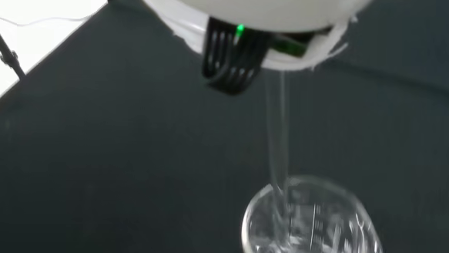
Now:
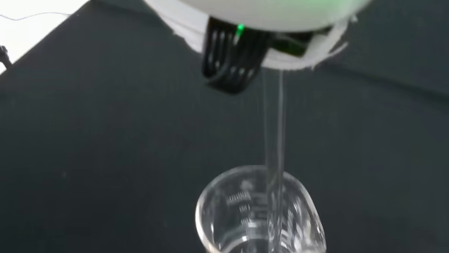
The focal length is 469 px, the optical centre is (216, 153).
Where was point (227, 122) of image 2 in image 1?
[256, 129]
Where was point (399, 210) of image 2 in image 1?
[448, 225]
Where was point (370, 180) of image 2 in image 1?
[414, 191]
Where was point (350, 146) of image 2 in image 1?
[390, 154]
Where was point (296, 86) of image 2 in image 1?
[327, 90]
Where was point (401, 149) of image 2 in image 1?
[446, 158]
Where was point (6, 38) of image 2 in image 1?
[15, 44]
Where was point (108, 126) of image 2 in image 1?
[130, 134]
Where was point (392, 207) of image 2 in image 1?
[440, 220]
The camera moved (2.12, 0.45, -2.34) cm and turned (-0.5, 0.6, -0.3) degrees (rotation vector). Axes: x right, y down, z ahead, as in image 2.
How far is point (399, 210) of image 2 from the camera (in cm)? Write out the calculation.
Same point in image 1: (448, 225)
Lens distortion: small
Without the rotation = (448, 225) rotated by (0.5, -0.6, 0.3) degrees = (441, 222)
Shift in x = 441 − 399 = 42 px
Pixels from centre = 441 − 216 = 225 px
Depth = (focal length × move right − pixels from centre × move ahead) ÷ shift = (469 × 2.12 − 225 × (-2.34)) ÷ 42 = (994.28 − (-526.5)) ÷ 42 = 1520.78 ÷ 42 = 36.2 cm
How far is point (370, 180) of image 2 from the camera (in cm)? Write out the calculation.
Same point in image 1: (414, 191)
Lens distortion: small
Without the rotation = (414, 191) rotated by (0.5, -0.6, 0.3) degrees = (408, 188)
Shift in x = 408 − 370 = 38 px
Pixels from centre = 408 − 216 = 192 px
Depth = (focal length × move right − pixels from centre × move ahead) ÷ shift = (469 × 2.12 − 192 × (-2.34)) ÷ 38 = (994.28 − (-449.28)) ÷ 38 = 1443.56 ÷ 38 = 38.0 cm
